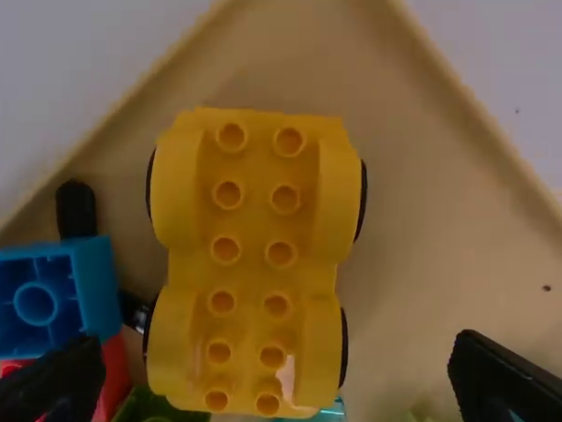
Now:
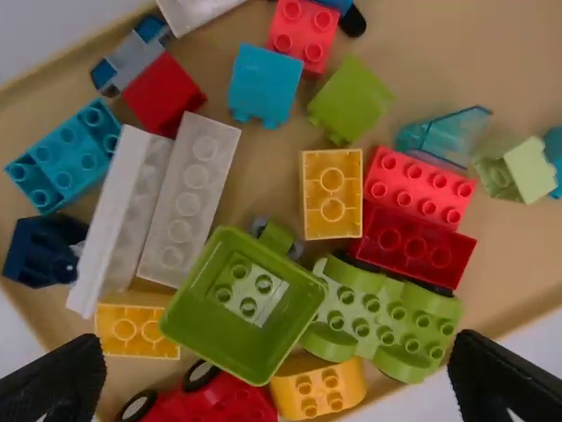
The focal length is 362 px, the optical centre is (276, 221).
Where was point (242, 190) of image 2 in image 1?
out of view
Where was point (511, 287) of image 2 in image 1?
out of view
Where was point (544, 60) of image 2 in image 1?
[462, 272]
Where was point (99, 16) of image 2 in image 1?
out of view
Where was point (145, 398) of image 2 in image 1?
out of view
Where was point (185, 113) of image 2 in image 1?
out of view
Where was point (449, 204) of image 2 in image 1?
out of view
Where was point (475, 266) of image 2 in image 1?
out of view
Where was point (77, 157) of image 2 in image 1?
out of view
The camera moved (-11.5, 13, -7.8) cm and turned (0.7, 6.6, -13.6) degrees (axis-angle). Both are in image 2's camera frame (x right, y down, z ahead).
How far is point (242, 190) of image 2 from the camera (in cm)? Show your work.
In image 1: out of view, so can't triangulate
Depth ~ 21.8 cm
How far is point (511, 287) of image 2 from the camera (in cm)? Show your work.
In image 1: out of view, so can't triangulate
Depth ~ 23.8 cm
